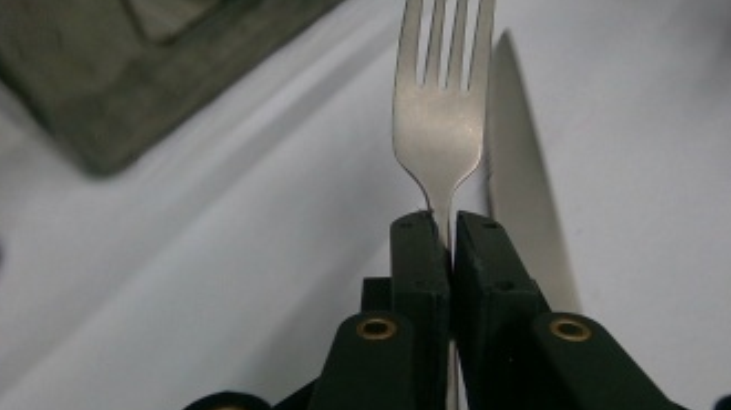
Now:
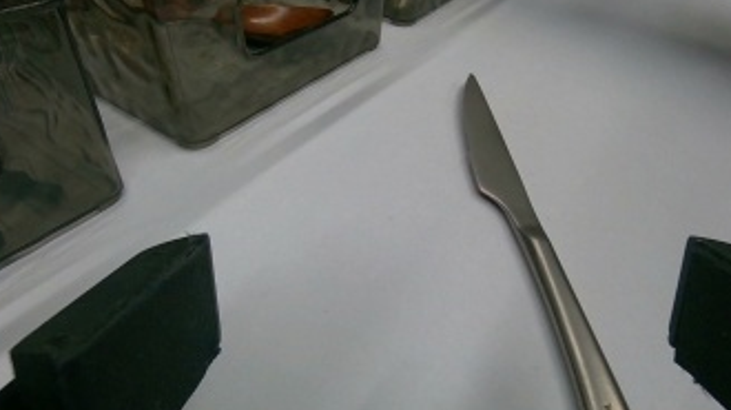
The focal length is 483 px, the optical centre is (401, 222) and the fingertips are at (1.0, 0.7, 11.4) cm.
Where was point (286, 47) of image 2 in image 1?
[220, 14]
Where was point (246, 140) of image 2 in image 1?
[179, 159]
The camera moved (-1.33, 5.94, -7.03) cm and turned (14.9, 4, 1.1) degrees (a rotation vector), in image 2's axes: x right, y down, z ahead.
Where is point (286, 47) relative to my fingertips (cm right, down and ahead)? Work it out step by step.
Same point in image 1: (220, 14)
Lens distortion: small
Without the rotation = (220, 14) rotated by (-14.9, -4, -1.1) degrees = (192, 151)
Disparity in y = 151 - 47 = 104 px
Pixels from centre = 151 - 222 = -71 px
Depth = (focal length * move down - pixels from centre * move ahead) / disparity = (483 * 5.94 - (-71) * (-7.03)) / 104 = (2869.02 - 499.13) / 104 = 2369.89 / 104 = 22.8 cm
Right of the camera = (x - centre x) * depth / focal length = (286 - 401) * 22.8 / 483 = -5.4 cm
Down from the camera = (y - centre y) * depth / focal length = (47 - 222) * 22.8 / 483 = -8.3 cm
From the fingertips = (right, down, depth) - fingertips = (-5.4, -8.3, 22.8) - (1.0, 0.7, 11.4) = (-6.4, -9.0, 11.4) cm
Between the fingers? no
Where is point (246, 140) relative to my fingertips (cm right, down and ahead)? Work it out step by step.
Same point in image 1: (179, 159)
Lens distortion: small
Without the rotation = (179, 159) rotated by (-14.9, -4, -1.1) degrees = (136, 290)
Disparity in y = 290 - 140 = 150 px
Pixels from centre = 290 - 222 = 68 px
Depth = (focal length * move down - pixels from centre * move ahead) / disparity = (483 * 5.94 - 68 * (-7.03)) / 150 = (2869.02 - (-478.04)) / 150 = 3347.06 / 150 = 22.3 cm
Right of the camera = (x - centre x) * depth / focal length = (246 - 401) * 22.3 / 483 = -7.2 cm
Down from the camera = (y - centre y) * depth / focal length = (140 - 222) * 22.3 / 483 = -3.8 cm
From the fingertips = (right, down, depth) - fingertips = (-7.2, -3.8, 22.3) - (1.0, 0.7, 11.4) = (-8.2, -4.5, 10.9) cm
Between the fingers? no
